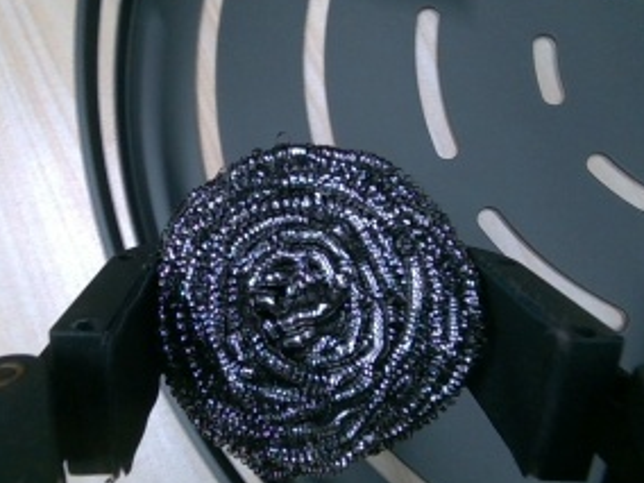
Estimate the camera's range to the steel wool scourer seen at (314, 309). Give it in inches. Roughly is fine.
It's about 3 inches away.
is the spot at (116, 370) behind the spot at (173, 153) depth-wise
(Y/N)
N.
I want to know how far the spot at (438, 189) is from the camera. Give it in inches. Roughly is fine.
Roughly 7 inches.
